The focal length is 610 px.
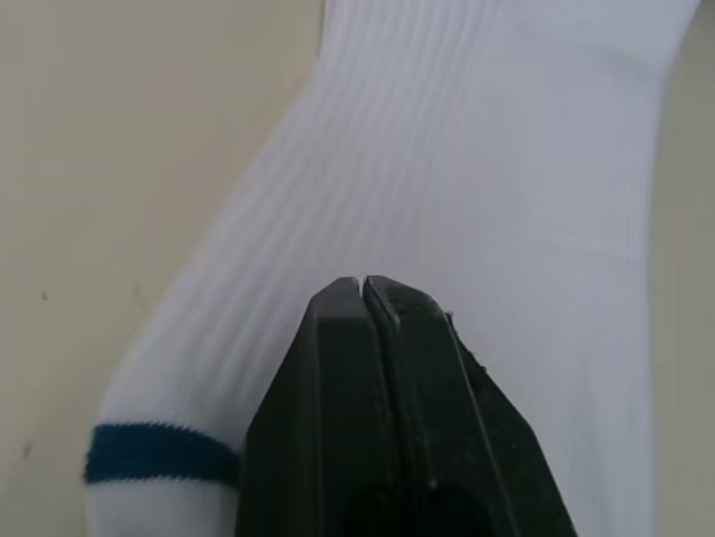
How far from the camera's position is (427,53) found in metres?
0.137

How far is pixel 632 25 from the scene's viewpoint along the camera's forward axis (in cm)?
15.2

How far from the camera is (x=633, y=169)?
132 millimetres

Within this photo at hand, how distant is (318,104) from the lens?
0.421 ft

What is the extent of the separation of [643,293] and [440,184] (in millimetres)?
43

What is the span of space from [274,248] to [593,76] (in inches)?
3.45

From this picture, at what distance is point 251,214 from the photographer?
0.359 ft

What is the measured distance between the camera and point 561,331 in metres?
0.111

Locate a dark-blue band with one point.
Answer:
(161, 458)

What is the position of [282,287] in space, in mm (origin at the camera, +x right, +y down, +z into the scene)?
(-12, 3, 99)

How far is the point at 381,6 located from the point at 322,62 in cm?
2.0

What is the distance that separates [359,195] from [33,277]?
67 mm

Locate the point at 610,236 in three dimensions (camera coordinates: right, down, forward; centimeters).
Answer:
(4.8, -0.6, 12.2)

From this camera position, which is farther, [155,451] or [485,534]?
[155,451]

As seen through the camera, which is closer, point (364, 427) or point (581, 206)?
point (364, 427)

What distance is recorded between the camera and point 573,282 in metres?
0.116

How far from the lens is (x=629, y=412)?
0.347 feet

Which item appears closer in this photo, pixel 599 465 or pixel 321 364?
pixel 321 364
